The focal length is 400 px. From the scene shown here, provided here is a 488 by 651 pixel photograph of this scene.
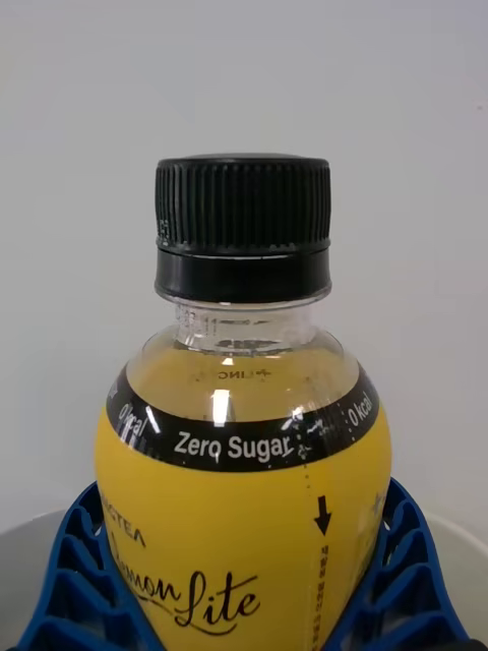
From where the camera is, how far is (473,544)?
29.5 centimetres

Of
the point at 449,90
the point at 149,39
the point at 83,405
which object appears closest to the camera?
the point at 449,90

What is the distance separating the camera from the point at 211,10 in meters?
0.324

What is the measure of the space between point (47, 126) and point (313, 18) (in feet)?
0.801

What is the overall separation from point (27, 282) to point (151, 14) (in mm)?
261

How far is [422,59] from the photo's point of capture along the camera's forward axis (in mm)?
306

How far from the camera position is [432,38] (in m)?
0.303

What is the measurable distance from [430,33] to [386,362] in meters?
0.257

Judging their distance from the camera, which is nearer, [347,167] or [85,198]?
[347,167]

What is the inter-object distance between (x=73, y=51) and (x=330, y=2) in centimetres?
21.7

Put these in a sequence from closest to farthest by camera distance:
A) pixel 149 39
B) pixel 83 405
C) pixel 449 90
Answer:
pixel 449 90 → pixel 149 39 → pixel 83 405

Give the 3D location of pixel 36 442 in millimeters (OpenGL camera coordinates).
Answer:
(-224, -127, -429)

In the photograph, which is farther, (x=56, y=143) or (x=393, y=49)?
(x=56, y=143)

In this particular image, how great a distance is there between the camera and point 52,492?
444mm

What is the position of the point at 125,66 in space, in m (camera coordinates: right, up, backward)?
(-0.100, 0.223, -0.339)

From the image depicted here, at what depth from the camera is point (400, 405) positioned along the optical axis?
33.2 centimetres

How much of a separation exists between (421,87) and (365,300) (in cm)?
17.1

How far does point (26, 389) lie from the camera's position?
41.5cm

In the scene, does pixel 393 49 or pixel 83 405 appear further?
pixel 83 405

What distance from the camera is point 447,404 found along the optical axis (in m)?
0.325

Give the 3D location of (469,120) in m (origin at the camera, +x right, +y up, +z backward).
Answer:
(0.175, 0.159, -0.304)

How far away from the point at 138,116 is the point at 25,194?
0.423 ft

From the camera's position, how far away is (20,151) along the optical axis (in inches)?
14.11
